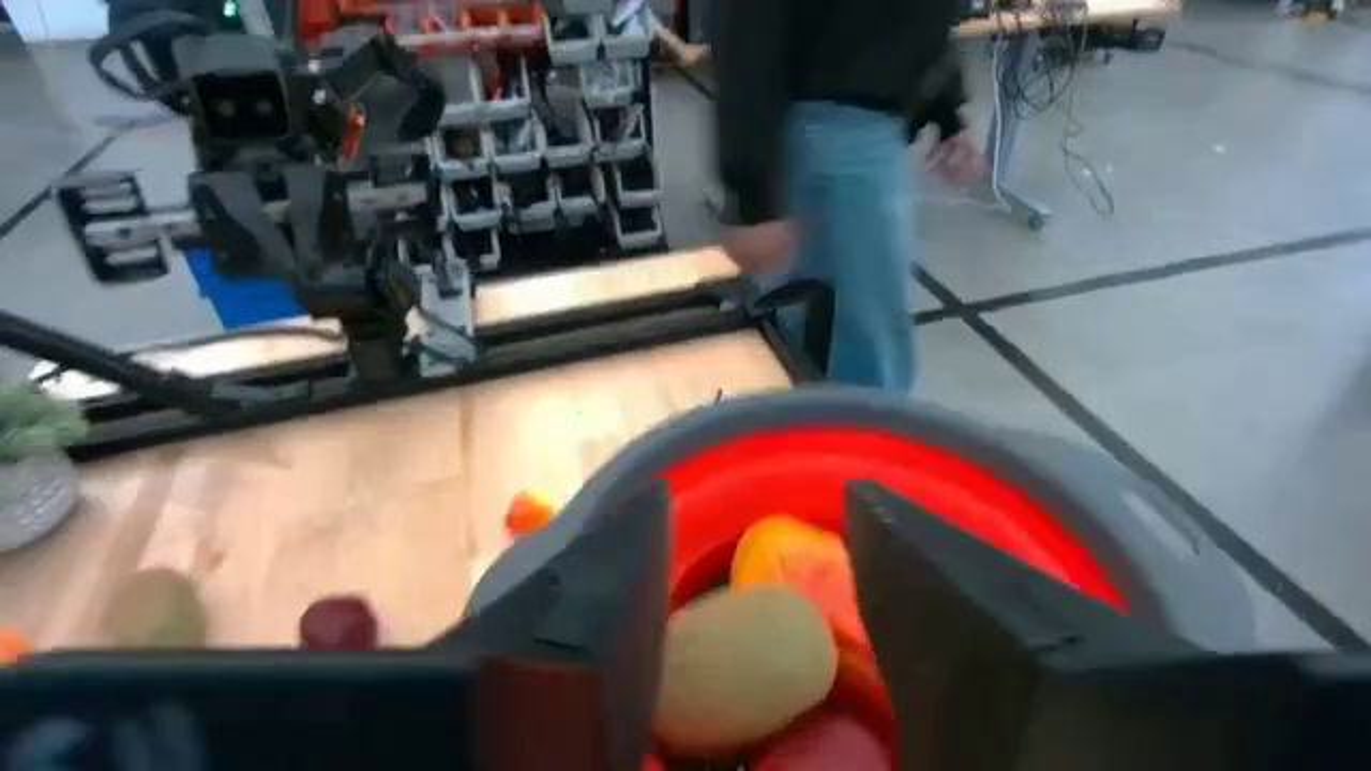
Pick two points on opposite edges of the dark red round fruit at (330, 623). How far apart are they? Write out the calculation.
Physical span ≈ 4.3 cm
Endpoints: (300, 623), (375, 623)
Span in the image = 375 - 300 = 75 px
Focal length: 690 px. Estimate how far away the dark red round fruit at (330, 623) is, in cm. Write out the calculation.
Distance = focal length · physical span / span in the image = 690 · 4.3 / 75 = 39.6 cm
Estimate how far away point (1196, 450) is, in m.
1.81
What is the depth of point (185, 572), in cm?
49.9
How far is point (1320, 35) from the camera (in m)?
4.98
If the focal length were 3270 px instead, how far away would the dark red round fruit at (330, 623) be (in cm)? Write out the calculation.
Distance = focal length · physical span / span in the image = 3270 · 4.3 / 75 = 187.5 cm
